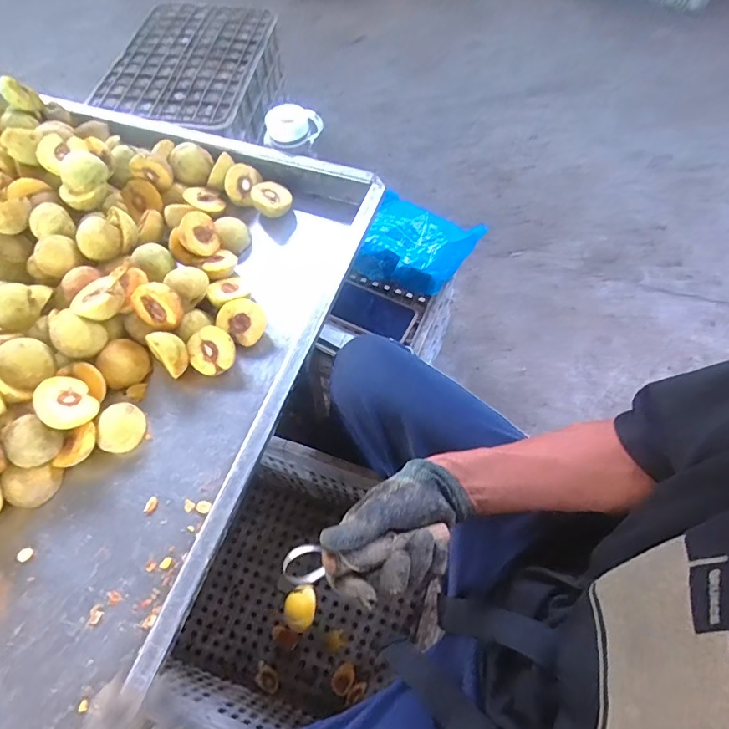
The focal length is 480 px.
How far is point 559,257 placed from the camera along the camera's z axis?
3.877 ft

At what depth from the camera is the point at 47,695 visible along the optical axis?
0.458m

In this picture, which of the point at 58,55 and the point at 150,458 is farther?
the point at 58,55

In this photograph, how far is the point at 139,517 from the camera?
0.534 metres

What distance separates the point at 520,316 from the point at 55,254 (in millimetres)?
895

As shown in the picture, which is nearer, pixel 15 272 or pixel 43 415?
pixel 43 415

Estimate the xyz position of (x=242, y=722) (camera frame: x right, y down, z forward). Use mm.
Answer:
(-150, 441, 592)

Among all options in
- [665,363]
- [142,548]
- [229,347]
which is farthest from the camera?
[665,363]

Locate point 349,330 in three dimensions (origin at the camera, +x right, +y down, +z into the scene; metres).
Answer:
(-0.024, -0.055, 0.778)

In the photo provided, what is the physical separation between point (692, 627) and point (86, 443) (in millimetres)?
574

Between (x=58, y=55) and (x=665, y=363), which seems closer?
(x=665, y=363)

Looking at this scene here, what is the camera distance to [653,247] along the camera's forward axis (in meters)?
1.173

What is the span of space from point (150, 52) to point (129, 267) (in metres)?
0.840

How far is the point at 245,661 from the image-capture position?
0.784 m

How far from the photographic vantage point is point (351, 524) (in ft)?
1.282

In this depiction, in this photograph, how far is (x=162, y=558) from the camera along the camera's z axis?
511mm

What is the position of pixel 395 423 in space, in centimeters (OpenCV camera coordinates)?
(3.3, 6.3, 51.0)

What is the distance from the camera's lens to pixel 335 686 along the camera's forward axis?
768 millimetres

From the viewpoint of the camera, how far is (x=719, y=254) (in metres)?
1.177

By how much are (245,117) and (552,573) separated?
1.145 m

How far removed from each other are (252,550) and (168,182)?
24.76 inches

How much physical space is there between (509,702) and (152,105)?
4.090 feet

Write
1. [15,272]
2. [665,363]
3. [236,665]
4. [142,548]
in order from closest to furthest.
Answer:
[142,548] < [15,272] < [236,665] < [665,363]
